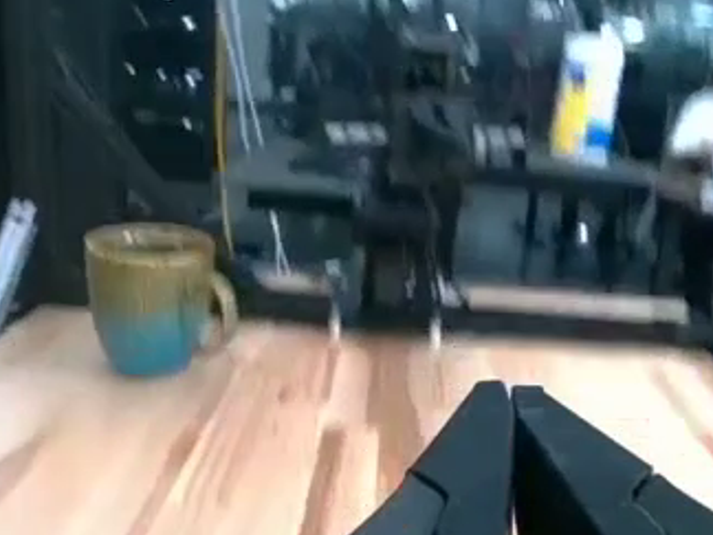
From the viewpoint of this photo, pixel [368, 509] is 46 centimeters away.
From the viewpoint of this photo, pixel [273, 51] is 361 centimeters away.
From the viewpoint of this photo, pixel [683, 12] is 334 centimeters away.
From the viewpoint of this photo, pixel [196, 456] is 51 centimeters away.
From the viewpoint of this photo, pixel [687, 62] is 340 centimeters away.
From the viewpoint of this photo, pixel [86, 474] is 49 centimeters away.
